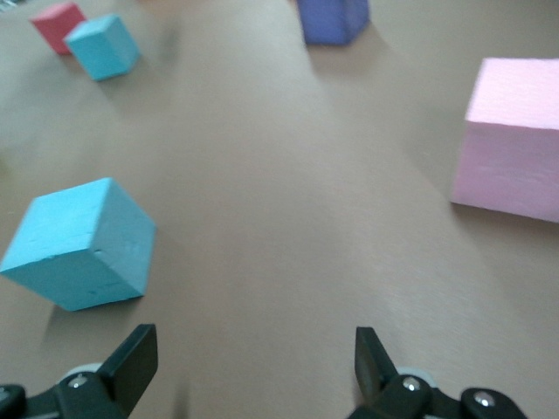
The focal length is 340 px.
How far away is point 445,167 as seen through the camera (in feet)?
0.782

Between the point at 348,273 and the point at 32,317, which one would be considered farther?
the point at 32,317

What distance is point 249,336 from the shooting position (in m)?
0.196

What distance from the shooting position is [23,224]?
21.8cm

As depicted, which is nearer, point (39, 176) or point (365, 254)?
point (365, 254)

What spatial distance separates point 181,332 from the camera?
20.8 centimetres

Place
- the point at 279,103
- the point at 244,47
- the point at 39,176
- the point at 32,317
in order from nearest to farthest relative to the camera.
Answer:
the point at 32,317
the point at 279,103
the point at 39,176
the point at 244,47

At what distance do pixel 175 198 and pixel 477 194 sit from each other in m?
0.227

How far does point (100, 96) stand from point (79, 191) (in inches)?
11.82

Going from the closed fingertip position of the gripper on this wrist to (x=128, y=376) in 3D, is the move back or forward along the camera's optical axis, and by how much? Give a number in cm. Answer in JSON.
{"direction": "back", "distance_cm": 4.2}

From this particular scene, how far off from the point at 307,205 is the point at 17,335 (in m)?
0.227

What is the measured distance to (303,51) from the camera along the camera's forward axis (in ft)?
1.306

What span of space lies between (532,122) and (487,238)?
6.9 cm

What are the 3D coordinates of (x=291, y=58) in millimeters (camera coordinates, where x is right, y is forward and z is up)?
(11, 395, 179)

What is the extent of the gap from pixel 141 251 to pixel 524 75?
0.855 feet

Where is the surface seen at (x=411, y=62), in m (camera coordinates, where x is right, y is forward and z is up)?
(0.128, 0.329, 0.146)

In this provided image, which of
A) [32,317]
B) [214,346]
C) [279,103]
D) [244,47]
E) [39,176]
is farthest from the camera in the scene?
[244,47]

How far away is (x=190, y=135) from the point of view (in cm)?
34.5

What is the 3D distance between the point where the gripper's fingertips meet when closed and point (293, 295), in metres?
0.046

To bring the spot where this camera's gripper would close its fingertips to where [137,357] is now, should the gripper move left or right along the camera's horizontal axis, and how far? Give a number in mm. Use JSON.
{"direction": "left", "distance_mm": 45}

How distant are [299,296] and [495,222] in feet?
0.415

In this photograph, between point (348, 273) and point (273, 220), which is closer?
point (348, 273)

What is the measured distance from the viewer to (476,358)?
0.161 meters

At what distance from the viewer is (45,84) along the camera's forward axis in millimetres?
547

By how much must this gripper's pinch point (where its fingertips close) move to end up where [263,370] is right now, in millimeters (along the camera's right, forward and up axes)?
(1, 18, -27)

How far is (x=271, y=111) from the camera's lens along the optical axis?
33.6 centimetres

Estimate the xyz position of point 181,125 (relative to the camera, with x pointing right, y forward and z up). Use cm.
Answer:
(-10.8, 36.2, 9.2)
